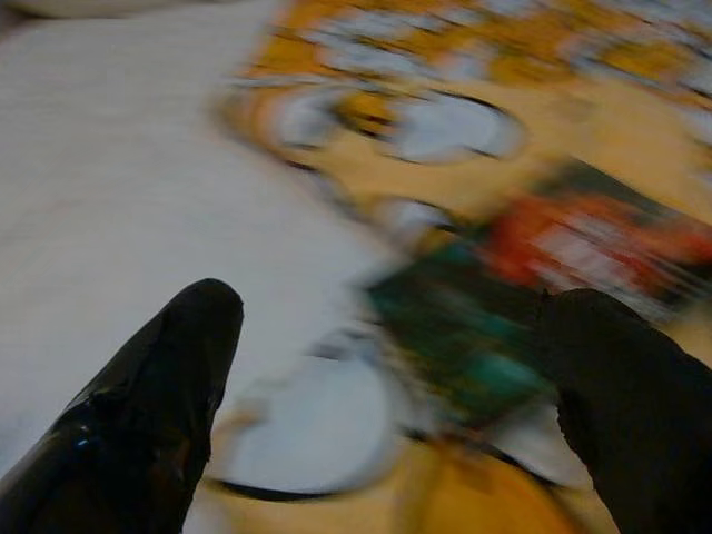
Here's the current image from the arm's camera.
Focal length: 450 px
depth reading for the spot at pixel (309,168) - 43.6 centimeters.
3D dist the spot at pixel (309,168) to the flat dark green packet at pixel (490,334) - 25.3 centimeters.
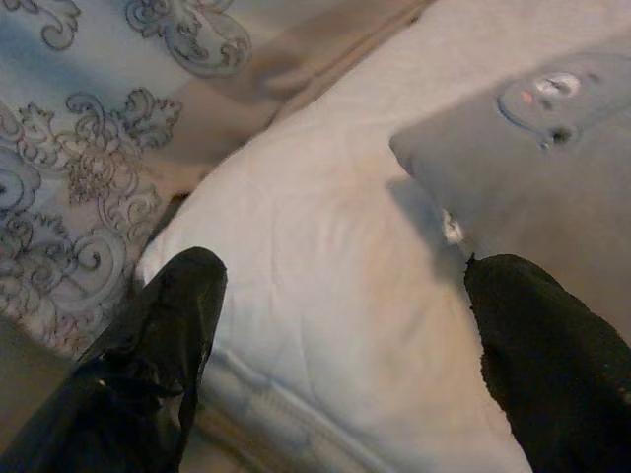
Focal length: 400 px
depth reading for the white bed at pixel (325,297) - 30.9 centimeters.
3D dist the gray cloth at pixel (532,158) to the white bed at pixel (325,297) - 17.1 centimeters.
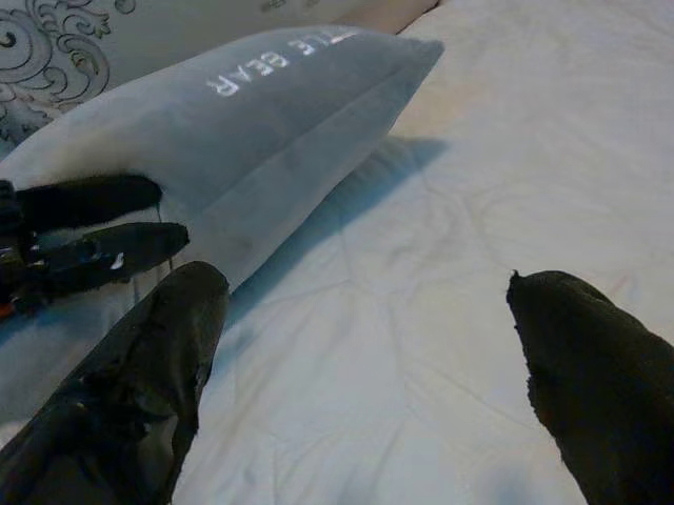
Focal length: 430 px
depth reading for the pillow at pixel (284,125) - 30.7 centimeters.
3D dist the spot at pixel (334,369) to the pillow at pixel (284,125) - 17.5 centimeters.
